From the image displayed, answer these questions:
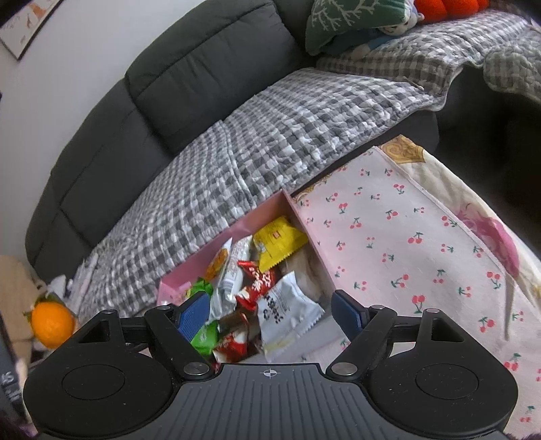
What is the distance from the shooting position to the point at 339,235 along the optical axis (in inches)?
11.30

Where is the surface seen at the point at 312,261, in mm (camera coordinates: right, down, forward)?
(43, 29, 262)

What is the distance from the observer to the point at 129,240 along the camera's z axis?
0.550 meters

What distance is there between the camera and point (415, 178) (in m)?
0.263

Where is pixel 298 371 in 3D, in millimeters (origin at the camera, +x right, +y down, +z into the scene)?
(7, 35, 57)

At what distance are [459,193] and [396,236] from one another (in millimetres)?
89

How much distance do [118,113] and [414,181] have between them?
962 millimetres

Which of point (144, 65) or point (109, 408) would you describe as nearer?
point (109, 408)

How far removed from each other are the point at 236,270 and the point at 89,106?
109.4 centimetres

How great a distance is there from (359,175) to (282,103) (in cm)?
30.1

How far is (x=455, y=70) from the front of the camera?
250 mm

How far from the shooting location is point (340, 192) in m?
0.325

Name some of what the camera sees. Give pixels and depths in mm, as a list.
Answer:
- yellow packet [277, 241]: 287 mm
- cherry-print tablecloth [406, 243]: 226 mm
- white packet [286, 311]: 206 mm

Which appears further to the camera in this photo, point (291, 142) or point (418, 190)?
point (291, 142)

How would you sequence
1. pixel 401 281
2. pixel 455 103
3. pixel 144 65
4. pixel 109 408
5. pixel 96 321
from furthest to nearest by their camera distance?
pixel 144 65 > pixel 455 103 > pixel 401 281 > pixel 96 321 > pixel 109 408

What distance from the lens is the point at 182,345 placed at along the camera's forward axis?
67 mm

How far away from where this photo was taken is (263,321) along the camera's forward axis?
22.1 centimetres

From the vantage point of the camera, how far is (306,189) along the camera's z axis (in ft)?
1.182
